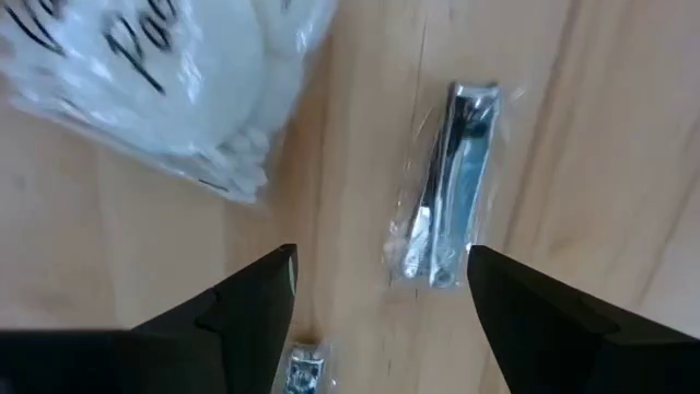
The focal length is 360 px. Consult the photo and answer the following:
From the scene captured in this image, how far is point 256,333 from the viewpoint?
0.073 m

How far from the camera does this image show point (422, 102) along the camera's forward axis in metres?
0.124

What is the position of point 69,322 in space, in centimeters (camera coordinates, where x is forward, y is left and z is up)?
(14.3, 11.4, -5.0)

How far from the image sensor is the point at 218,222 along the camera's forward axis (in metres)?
0.133

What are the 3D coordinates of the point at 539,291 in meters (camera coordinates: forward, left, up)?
(0.074, -0.040, -0.020)

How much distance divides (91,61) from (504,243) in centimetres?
15.2

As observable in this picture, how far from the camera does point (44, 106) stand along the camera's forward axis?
4.12 inches

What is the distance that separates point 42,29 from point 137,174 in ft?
0.162

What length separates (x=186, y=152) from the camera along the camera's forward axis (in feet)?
0.345

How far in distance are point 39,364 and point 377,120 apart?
10.8 centimetres

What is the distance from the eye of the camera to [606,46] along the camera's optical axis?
0.122 metres

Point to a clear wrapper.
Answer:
(452,186)

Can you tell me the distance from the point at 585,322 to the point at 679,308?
153 millimetres

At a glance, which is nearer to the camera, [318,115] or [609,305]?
[609,305]

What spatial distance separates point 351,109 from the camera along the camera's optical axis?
12.3cm

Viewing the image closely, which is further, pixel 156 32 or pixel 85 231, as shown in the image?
pixel 85 231

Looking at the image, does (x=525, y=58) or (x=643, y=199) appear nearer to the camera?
(x=525, y=58)

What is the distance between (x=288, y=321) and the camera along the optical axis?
9.6cm
